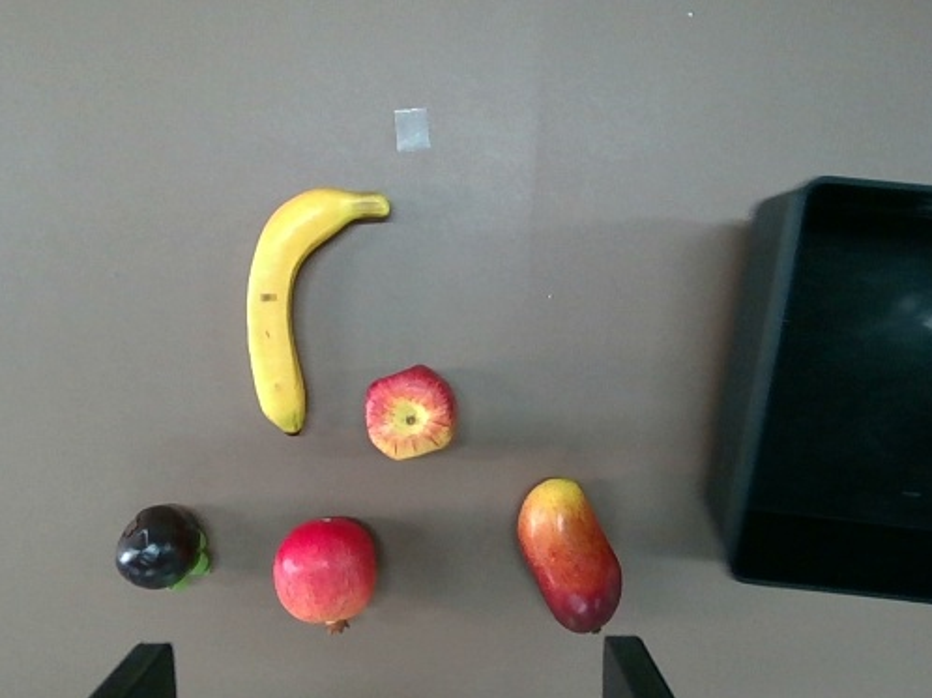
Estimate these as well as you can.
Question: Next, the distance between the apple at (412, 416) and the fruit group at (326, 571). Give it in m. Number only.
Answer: 0.130

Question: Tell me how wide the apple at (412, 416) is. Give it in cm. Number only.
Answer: 6.5

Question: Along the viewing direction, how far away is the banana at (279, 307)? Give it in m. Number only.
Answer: 0.526

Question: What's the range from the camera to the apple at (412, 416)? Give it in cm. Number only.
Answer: 50.9

